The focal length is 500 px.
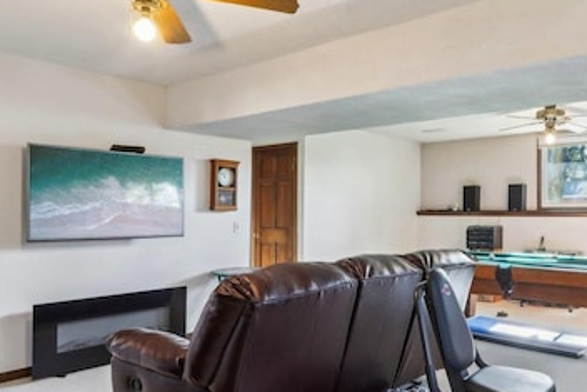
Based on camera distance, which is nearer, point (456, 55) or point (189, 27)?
point (456, 55)

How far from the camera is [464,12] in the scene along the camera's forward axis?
108 inches

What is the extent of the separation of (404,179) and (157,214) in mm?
4340

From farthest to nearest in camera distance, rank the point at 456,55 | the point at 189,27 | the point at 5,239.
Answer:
1. the point at 5,239
2. the point at 189,27
3. the point at 456,55

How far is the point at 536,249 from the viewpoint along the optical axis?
6447 millimetres

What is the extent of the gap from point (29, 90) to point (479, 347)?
4.26 meters

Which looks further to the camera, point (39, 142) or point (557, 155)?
point (557, 155)

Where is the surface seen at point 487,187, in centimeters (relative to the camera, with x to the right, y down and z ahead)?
(300, -13, 730)

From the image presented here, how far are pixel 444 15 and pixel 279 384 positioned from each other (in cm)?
219

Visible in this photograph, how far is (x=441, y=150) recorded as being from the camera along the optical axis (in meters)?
7.96

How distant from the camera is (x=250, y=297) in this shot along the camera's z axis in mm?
1991

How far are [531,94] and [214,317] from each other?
2374mm

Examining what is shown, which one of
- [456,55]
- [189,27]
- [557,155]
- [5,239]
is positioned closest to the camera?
[456,55]

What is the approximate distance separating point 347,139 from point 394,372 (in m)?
4.21

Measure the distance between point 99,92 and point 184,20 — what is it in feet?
5.44

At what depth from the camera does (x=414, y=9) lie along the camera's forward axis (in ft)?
9.27

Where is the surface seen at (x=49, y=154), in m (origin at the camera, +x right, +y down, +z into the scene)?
(-1.74, -0.30, 4.11)

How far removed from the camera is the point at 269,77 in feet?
13.0

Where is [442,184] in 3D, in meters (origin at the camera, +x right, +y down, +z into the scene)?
(2.47, -0.19, 7.93)

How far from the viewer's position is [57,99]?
4.39 m

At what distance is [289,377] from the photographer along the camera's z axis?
230cm

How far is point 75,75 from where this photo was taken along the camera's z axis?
4481 millimetres

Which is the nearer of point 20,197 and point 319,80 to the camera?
point 319,80
